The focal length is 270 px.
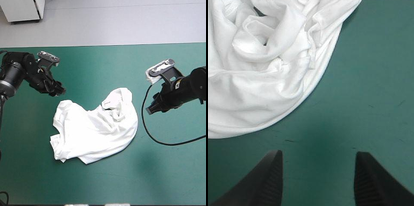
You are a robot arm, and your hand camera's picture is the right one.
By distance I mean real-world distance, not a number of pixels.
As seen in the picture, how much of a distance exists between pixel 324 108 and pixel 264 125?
0.252ft

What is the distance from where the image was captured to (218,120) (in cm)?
32.1

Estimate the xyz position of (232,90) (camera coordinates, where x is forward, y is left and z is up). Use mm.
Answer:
(296, 87, 14)

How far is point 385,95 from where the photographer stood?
0.33m

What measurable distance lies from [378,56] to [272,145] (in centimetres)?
17.4

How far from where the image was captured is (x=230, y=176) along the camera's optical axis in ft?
1.08

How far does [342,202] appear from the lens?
1.052 ft

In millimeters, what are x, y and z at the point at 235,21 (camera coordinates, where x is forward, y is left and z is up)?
(333, 94, 102)

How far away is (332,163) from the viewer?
1.068ft

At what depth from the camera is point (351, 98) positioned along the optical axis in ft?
1.09

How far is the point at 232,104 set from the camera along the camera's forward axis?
11.94 inches

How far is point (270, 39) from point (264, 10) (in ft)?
0.12

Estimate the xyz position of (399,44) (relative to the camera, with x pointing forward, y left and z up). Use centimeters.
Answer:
(33.7, -11.3, 7.5)

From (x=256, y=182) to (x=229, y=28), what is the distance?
0.850ft

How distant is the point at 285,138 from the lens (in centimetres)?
33.0

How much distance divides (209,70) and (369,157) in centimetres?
25.9

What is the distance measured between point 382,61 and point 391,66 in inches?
0.51

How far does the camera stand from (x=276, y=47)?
0.29m
